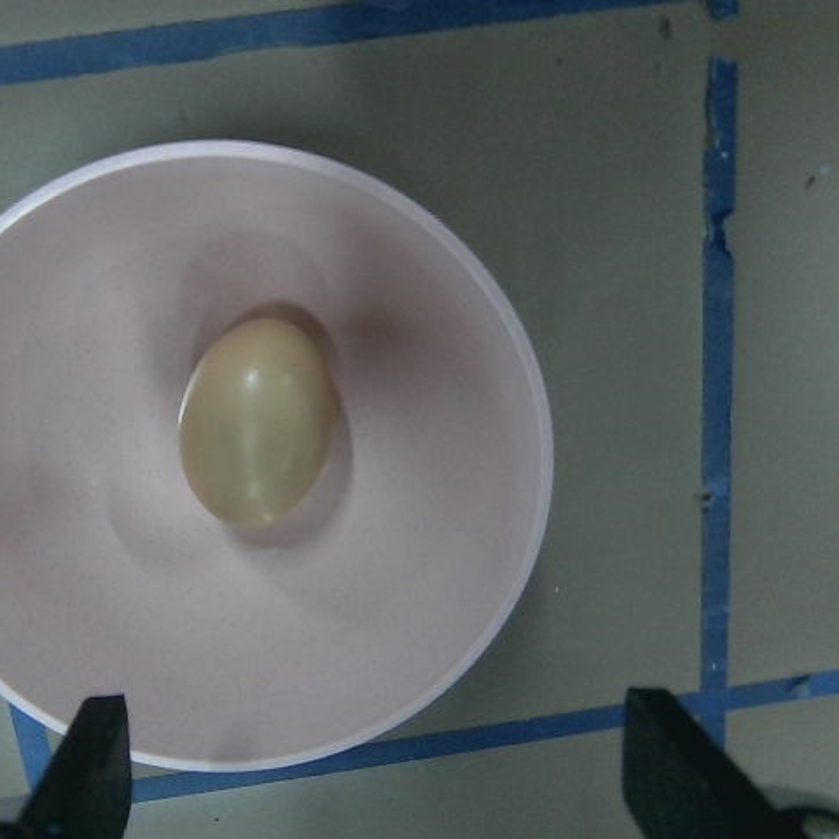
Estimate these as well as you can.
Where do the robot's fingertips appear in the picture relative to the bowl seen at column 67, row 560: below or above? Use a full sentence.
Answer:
The robot's fingertips appear below the bowl seen at column 67, row 560 in the picture.
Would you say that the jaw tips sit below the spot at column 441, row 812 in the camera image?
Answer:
No.
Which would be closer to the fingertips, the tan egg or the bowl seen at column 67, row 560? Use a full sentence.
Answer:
Between the tan egg and the bowl, the end effector is closest to the tan egg.
